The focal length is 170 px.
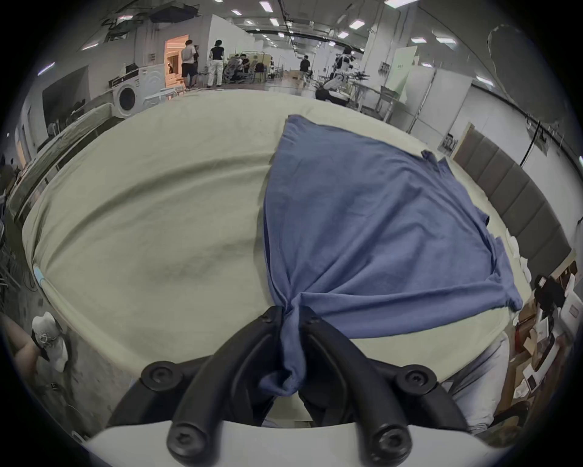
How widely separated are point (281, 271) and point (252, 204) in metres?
0.080

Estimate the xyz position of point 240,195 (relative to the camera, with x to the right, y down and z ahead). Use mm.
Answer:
(-54, -41, 174)

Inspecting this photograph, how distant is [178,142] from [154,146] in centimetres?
5.3

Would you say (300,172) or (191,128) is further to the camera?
(191,128)

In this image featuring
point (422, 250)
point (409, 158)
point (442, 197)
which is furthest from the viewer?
point (409, 158)

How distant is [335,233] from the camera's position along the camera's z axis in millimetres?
157

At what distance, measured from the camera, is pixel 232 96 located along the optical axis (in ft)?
1.809

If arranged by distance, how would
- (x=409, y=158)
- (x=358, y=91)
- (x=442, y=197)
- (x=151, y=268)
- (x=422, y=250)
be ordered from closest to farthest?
(x=151, y=268) < (x=422, y=250) < (x=442, y=197) < (x=409, y=158) < (x=358, y=91)

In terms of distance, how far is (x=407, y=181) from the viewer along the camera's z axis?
0.804 feet

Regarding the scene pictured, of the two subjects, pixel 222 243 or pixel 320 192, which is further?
pixel 320 192

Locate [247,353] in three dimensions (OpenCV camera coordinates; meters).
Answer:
(-0.019, 0.052, 0.062)

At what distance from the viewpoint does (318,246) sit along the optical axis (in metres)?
0.143

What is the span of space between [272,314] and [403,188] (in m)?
0.260

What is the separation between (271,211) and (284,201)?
0.020 m

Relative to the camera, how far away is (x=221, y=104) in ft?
1.432

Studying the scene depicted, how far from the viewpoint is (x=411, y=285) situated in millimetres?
137

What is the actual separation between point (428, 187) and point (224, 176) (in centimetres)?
36.3

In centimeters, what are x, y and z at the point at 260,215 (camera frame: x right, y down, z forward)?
(-3.0, -1.8, 16.3)

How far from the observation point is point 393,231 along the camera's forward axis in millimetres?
172

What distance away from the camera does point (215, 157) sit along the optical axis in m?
0.213

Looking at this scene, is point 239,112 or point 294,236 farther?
point 239,112

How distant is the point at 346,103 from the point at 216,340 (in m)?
4.372

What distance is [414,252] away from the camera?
0.514 ft
